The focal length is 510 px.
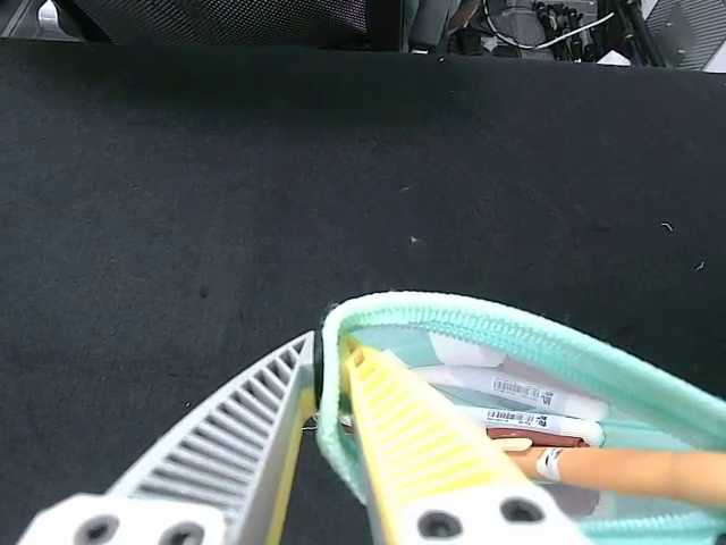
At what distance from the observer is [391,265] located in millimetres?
297

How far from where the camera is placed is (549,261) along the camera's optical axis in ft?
0.97

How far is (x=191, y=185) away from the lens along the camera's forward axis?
1.012 ft

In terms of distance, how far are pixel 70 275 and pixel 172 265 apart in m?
0.06

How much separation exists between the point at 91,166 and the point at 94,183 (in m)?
0.01

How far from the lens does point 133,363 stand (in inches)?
10.96

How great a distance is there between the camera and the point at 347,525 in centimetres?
25.6

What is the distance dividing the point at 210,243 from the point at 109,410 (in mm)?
103

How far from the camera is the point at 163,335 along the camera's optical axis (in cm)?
28.3

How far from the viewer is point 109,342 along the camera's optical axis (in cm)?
28.1

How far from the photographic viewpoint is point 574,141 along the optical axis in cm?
32.0

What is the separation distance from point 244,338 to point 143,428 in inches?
2.67

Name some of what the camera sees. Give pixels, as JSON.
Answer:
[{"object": "pouch", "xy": [477, 321]}]

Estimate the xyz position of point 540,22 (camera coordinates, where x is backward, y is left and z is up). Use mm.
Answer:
(-1023, -374, 481)

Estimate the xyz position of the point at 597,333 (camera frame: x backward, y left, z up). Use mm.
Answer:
(-288, -137, -37)
